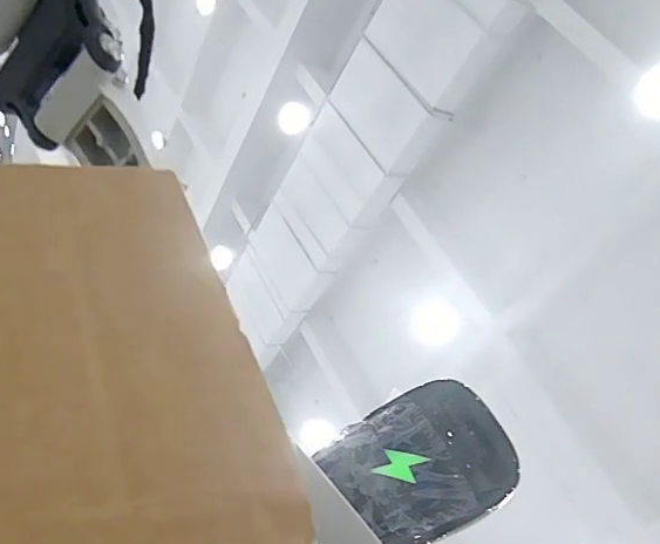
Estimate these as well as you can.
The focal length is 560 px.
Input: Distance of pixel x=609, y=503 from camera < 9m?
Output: yes
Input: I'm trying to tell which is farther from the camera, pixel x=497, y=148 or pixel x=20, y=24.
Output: pixel x=497, y=148
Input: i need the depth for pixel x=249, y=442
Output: roughly 0.07m
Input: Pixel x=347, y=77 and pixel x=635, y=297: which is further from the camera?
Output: pixel x=347, y=77
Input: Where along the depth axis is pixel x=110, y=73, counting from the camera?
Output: roughly 0.16m
